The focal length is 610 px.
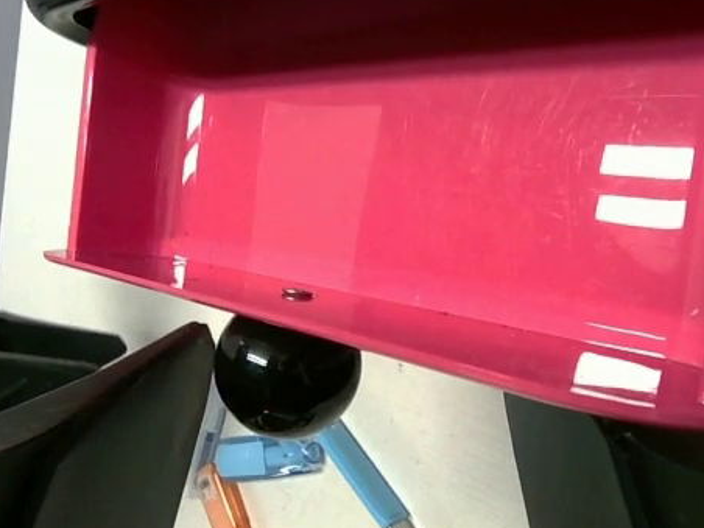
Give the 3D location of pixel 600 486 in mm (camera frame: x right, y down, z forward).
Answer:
(35, 32, 84)

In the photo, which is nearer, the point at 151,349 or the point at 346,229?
the point at 151,349

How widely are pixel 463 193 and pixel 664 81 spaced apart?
1.68 inches

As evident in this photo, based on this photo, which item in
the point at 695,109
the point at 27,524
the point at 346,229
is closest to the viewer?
the point at 27,524

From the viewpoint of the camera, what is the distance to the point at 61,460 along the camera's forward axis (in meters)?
0.082

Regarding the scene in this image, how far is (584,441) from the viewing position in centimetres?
9.0

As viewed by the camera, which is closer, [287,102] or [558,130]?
[558,130]

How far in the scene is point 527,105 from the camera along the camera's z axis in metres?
0.118

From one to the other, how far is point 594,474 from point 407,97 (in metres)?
0.087

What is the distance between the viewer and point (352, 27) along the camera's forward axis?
0.470ft

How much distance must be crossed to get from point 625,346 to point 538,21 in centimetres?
6.3

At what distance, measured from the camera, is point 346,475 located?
0.303 metres

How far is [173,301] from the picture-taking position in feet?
1.455

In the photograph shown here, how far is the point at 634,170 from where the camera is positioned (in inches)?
4.13

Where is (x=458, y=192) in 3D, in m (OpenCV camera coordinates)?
(0.023, -0.015, 0.128)

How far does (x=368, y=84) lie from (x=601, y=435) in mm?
93

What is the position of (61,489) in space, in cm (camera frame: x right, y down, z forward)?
(-3.9, 3.0, 8.2)

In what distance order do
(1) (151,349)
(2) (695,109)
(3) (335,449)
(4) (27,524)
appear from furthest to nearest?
(3) (335,449), (1) (151,349), (2) (695,109), (4) (27,524)

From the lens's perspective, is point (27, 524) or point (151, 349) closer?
point (27, 524)

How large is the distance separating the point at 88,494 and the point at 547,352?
0.246 ft

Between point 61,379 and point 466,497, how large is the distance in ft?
0.688

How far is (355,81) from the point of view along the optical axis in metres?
0.144

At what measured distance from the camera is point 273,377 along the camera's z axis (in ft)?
0.411
